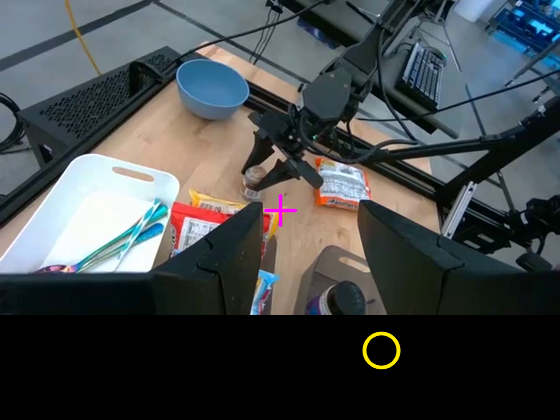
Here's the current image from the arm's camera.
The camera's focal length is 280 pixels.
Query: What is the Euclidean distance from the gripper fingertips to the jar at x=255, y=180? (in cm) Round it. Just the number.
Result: 39
